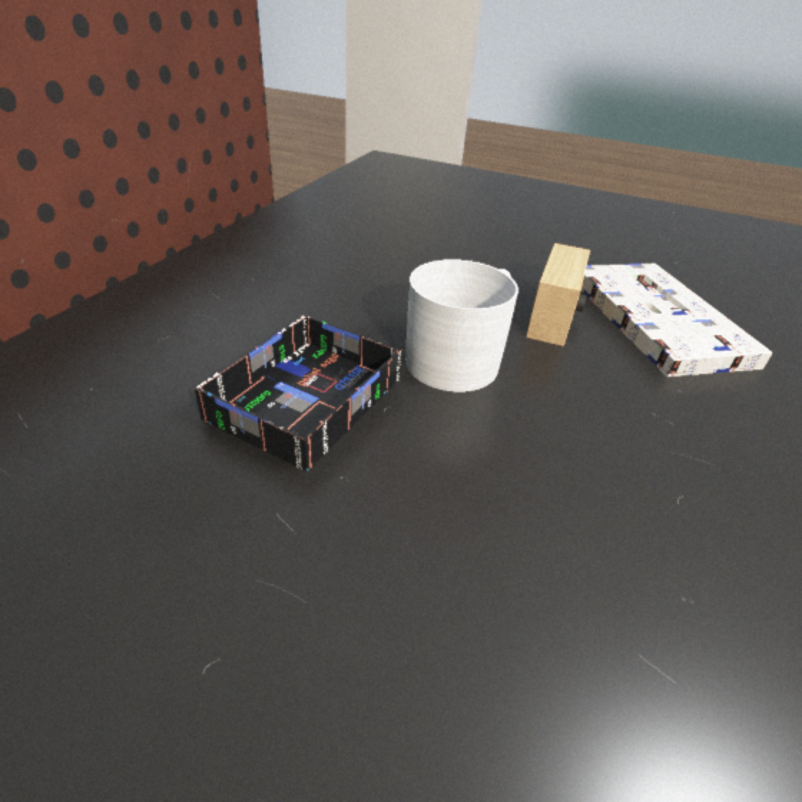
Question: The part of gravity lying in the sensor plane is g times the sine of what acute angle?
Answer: 51 deg

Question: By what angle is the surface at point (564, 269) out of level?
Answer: 0 deg

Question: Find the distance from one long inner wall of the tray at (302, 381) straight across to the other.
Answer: 8 cm

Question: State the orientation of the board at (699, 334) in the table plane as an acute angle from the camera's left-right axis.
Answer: 78 deg

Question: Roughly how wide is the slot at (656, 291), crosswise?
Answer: 2 cm

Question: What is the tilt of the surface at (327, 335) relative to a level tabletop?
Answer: 90 deg

